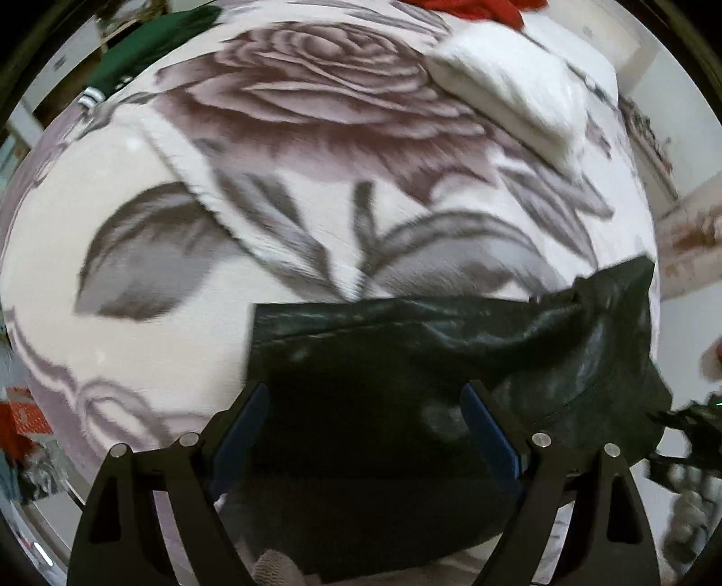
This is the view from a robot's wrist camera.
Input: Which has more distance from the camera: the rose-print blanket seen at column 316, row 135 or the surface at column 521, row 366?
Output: The rose-print blanket seen at column 316, row 135.
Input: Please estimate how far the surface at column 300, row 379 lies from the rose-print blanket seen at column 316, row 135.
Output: ~234 mm.
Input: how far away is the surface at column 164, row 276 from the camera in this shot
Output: ~197 mm.
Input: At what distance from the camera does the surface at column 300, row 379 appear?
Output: ~193 mm.
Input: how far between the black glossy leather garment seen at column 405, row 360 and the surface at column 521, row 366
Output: ~105 mm.
